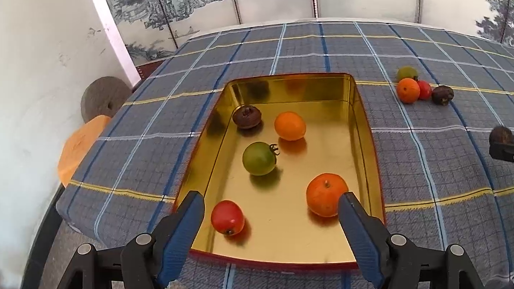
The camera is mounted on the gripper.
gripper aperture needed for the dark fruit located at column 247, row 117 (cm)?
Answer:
Approximately 4.0 centimetres
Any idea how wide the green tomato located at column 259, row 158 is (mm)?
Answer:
Approximately 36 millimetres
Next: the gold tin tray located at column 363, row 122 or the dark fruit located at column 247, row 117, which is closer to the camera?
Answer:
The gold tin tray
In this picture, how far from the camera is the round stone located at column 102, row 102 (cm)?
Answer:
Approximately 124.1 centimetres
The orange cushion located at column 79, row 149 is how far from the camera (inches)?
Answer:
Approximately 24.7 inches
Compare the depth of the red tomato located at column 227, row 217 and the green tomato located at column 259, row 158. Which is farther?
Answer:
The green tomato
